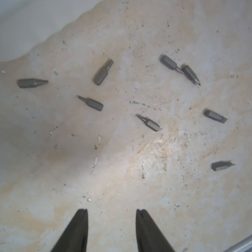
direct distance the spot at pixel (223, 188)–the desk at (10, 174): 24 cm
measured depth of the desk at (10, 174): 12 cm
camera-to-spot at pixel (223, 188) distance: 18 cm
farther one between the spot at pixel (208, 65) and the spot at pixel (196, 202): The spot at pixel (196, 202)
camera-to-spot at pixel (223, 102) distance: 17 cm
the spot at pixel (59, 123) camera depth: 13 cm
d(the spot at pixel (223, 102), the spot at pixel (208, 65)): 4 cm
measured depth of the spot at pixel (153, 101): 15 cm
